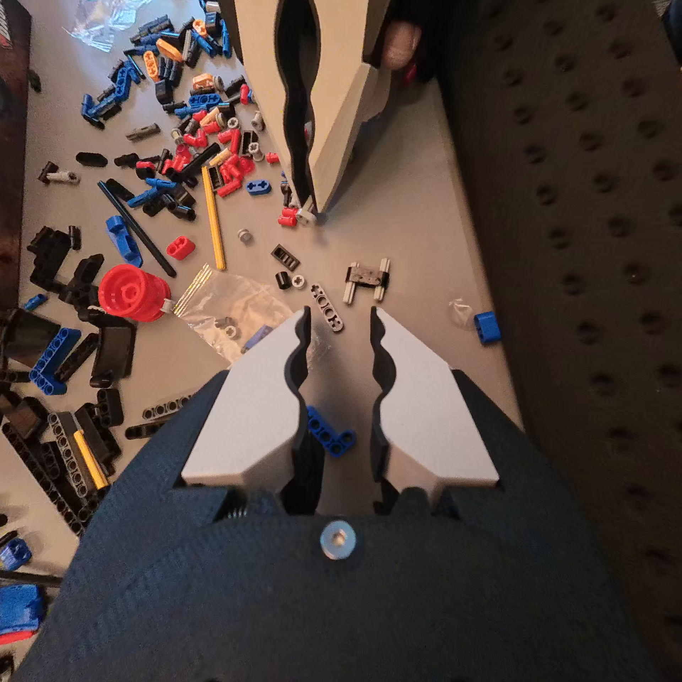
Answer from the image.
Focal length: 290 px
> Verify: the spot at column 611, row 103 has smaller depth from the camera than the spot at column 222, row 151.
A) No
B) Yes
B
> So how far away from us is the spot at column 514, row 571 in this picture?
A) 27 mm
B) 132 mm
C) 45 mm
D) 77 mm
C
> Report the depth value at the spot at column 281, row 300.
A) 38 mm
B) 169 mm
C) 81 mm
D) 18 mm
B
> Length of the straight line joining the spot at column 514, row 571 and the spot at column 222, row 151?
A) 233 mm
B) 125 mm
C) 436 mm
A
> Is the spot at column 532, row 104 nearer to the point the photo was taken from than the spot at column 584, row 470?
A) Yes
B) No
B
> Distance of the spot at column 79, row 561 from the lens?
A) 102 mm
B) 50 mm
B
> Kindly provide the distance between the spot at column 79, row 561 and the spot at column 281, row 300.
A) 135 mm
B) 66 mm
A
